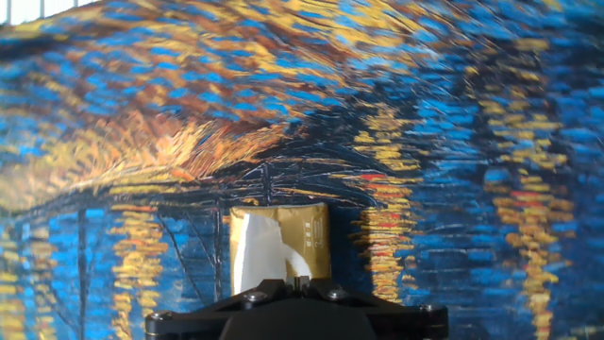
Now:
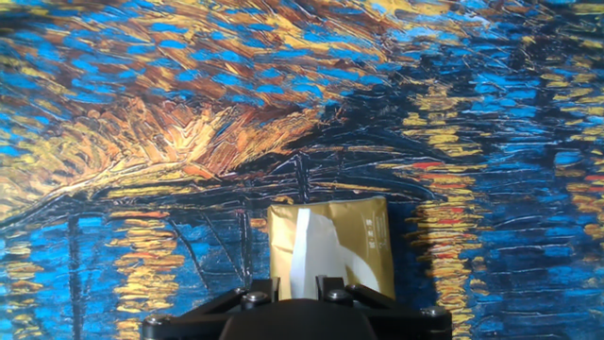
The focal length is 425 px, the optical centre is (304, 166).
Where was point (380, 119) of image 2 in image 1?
[335, 136]
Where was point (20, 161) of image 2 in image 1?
[42, 160]
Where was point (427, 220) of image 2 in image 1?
[369, 223]
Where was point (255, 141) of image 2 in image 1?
[230, 150]
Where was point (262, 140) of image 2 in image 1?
[236, 150]
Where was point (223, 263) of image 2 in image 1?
[198, 252]
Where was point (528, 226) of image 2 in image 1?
[456, 232]
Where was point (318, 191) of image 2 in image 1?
[279, 195]
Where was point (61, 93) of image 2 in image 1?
[76, 104]
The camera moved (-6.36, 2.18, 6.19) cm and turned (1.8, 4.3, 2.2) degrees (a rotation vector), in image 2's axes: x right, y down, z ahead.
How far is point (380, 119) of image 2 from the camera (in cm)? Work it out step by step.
Same point in image 1: (335, 136)
Lens distortion: small
Without the rotation = (335, 136) rotated by (-1.8, -4.3, -2.2) degrees = (302, 149)
Shift in x = 302 - 380 = -78 px
Pixels from centre = 302 - 304 = -2 px
Depth = (focal length × move right - pixels from centre × move ahead) / shift = (425 × (-6.36) - (-2) × 6.19) / (-78) = (-2703 - (-12.38)) / (-78) = -2690.62 / (-78) = 34.5 cm
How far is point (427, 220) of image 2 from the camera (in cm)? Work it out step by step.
Same point in image 1: (369, 223)
Lens distortion: small
Without the rotation = (369, 223) rotated by (-1.8, -4.3, -2.2) degrees = (339, 234)
Shift in x = 339 - 427 = -88 px
Pixels from centre = 339 - 304 = 35 px
Depth = (focal length × move right - pixels from centre × move ahead) / shift = (425 × (-6.36) - 35 × 6.19) / (-88) = (-2703 - 216.65) / (-88) = -2919.65 / (-88) = 33.2 cm
